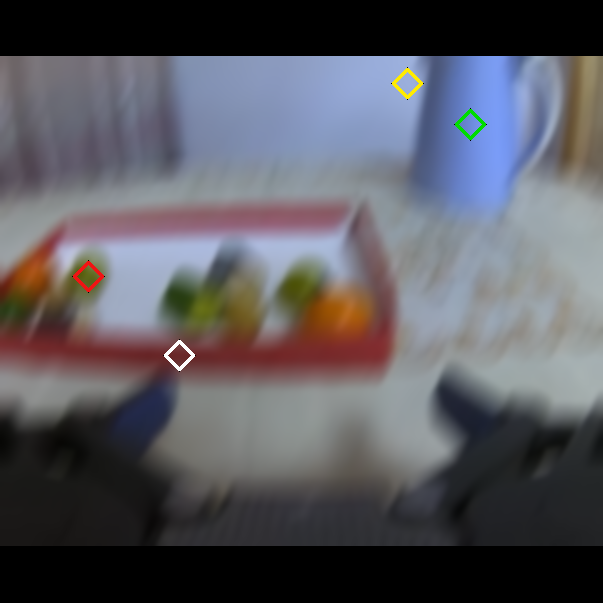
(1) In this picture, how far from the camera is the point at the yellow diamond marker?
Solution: 96.6 centimeters
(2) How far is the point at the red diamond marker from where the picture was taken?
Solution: 30.4 centimeters
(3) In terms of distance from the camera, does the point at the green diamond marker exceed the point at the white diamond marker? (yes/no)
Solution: yes
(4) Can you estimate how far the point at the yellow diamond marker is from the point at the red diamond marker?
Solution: 99.7 centimeters
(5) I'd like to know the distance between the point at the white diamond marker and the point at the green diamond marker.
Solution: 44.3 centimeters
